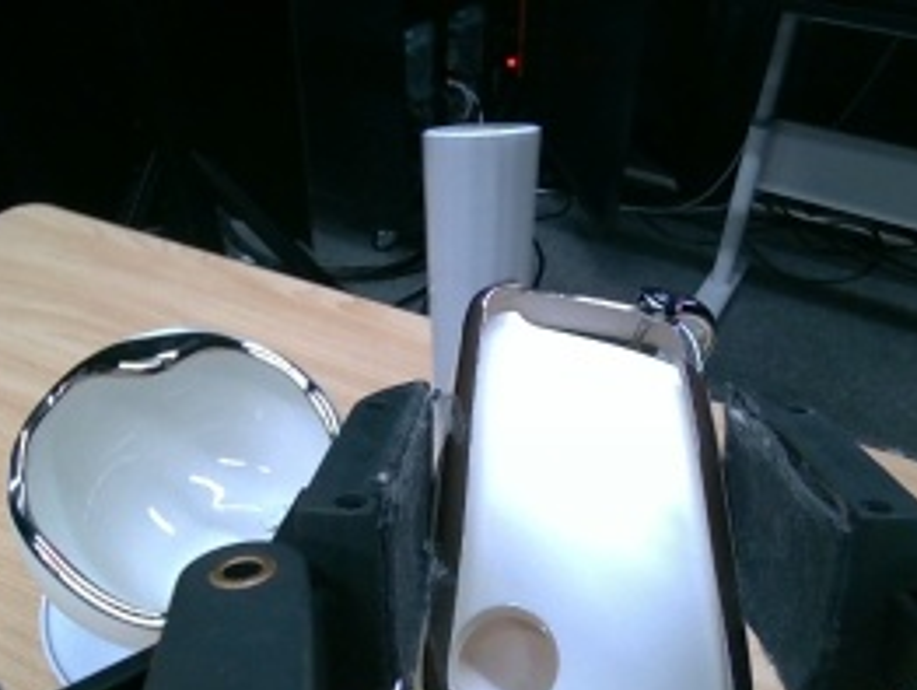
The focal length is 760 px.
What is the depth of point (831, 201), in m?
1.497
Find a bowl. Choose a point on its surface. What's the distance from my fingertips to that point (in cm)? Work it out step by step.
Where the fingertips would meet: pixel (576, 464), depth ≈ 11.2 cm
Bowl: pixel (176, 439), depth ≈ 34.8 cm
Ahead = object depth − fingertip depth = 34.8 − 11.2 = 23.6 cm
Right of the fingertips ≈ -16.4 cm
Down from the fingertips ≈ 0.3 cm
Straight-line distance = √(ahead² + right² + down²) = √(23.6² + (-16.4)² + 0.3²) = 28.7 cm
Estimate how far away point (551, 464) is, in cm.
9.7
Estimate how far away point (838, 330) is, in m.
1.609
